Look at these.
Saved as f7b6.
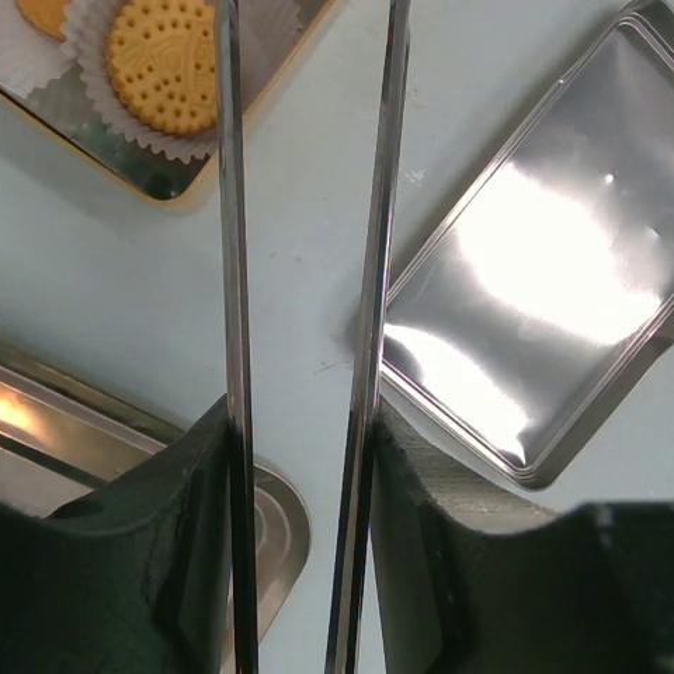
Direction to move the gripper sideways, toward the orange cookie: left.
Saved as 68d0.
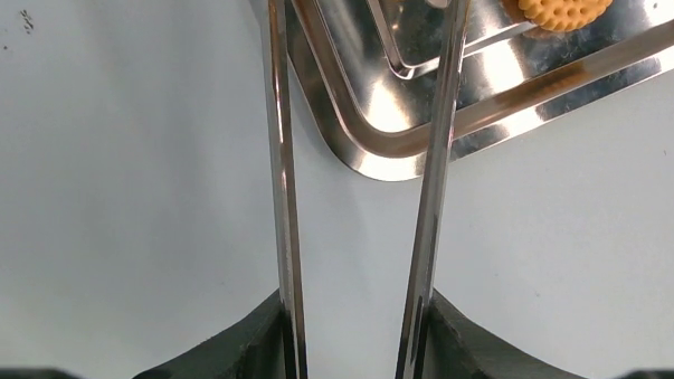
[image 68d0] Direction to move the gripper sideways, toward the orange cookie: right.
